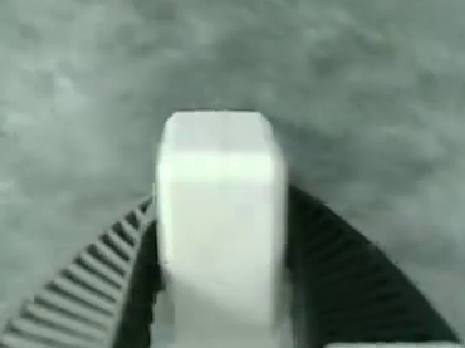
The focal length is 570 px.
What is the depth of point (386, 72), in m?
0.13
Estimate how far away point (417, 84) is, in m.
0.13
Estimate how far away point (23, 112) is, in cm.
12.5
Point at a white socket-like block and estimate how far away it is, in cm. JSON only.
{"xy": [219, 190], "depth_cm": 9.9}
